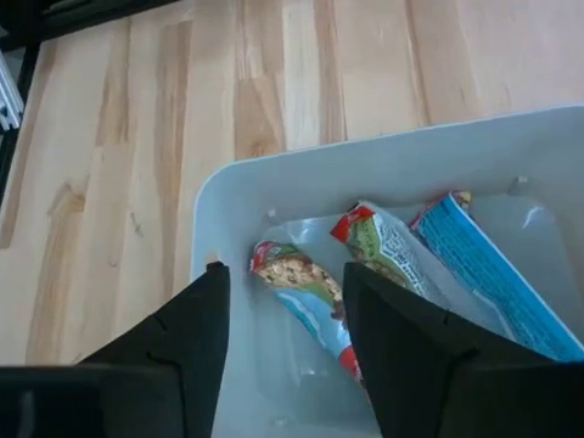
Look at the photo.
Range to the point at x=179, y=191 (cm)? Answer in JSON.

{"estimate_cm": 30.3}

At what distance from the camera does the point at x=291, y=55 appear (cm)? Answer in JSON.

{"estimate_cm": 32.3}

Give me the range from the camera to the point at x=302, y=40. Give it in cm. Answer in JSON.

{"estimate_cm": 32.5}

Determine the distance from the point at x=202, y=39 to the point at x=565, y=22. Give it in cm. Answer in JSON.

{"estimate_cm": 27.5}

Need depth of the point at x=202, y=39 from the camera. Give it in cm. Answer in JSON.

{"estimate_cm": 35.3}

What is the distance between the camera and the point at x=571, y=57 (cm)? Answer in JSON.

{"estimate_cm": 26.9}

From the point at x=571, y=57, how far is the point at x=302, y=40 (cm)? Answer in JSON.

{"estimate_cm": 18.4}

